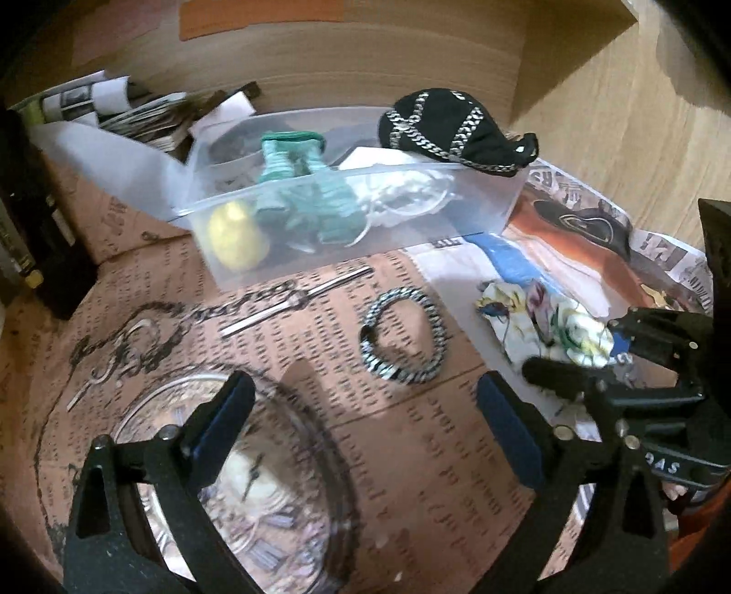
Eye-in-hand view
Which is at less depth: the surface at (531, 271) or the surface at (501, 327)? Reply in plain English. That's the surface at (501, 327).
What's the difference between how far the surface at (389, 283) is and how far the surface at (474, 479) is from the camera? In centimeters, please. Reply in plain English. The surface at (389, 283) is farther by 8.4 centimetres.
What is the distance between the camera and the surface at (300, 247)? In centimeters, please. Reply in plain English. The surface at (300, 247) sits about 17.2 centimetres away.
Compute the depth of the surface at (227, 467) in camera coordinates. In centimeters, please. Reply in plain English. 9.8 centimetres from the camera.
The surface at (454, 469): less than 5 centimetres from camera? No.
